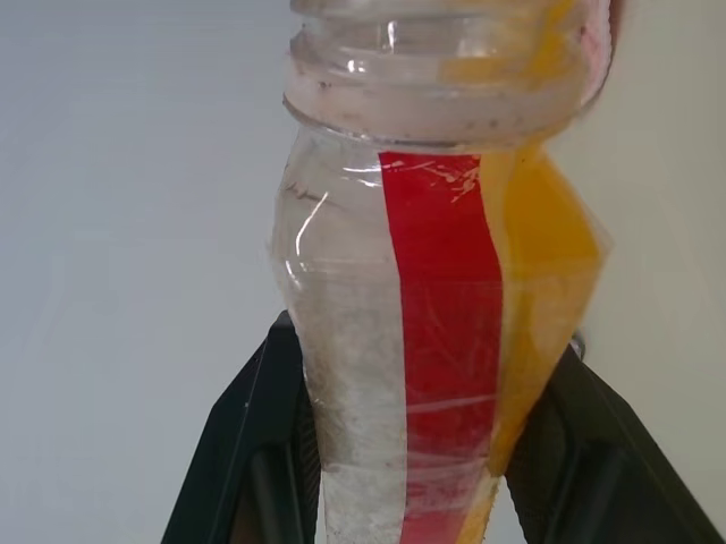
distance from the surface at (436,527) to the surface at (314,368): 3.9 cm.
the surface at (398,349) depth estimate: 6.1 cm.
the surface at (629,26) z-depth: 37.8 cm.
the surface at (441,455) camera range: 6.8 cm.
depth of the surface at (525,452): 7.0 cm.
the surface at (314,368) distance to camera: 6.6 cm.
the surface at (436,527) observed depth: 7.8 cm.
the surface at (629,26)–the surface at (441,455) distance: 44.5 cm.
